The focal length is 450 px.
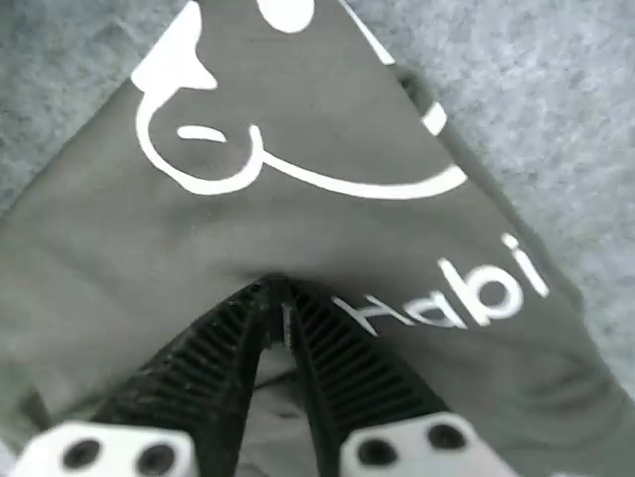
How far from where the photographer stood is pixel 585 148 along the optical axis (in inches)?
4.80

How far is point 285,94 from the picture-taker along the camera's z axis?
0.359ft

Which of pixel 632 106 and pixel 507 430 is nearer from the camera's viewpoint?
pixel 632 106

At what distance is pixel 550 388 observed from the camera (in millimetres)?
135

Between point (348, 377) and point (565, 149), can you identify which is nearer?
point (348, 377)

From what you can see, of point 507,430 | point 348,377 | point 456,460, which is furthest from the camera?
point 507,430

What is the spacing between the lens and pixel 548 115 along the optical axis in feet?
0.39

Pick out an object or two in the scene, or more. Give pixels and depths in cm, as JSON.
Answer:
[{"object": "dark shirt", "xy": [297, 229], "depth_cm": 12.3}]

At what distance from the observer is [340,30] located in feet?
0.34

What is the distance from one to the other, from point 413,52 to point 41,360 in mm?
141

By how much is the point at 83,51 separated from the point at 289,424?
122mm

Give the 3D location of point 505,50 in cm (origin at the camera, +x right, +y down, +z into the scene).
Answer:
(4.8, -4.5, 11.1)

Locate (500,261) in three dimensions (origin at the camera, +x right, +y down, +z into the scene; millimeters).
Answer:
(51, 8, 122)

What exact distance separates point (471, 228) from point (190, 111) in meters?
0.08

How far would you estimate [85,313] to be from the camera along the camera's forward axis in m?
0.14

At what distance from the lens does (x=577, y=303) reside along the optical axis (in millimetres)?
136

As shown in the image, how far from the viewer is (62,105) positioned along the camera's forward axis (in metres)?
0.12
